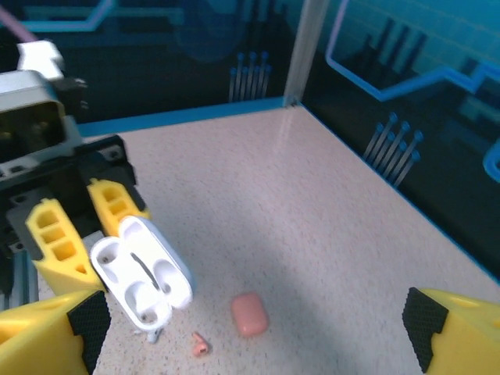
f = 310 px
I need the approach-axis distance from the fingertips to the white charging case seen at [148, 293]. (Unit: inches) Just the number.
2.3
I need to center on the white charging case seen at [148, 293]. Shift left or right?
left
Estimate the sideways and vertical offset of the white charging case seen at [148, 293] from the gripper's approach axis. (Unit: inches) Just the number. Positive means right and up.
[-2.3, -2.2]
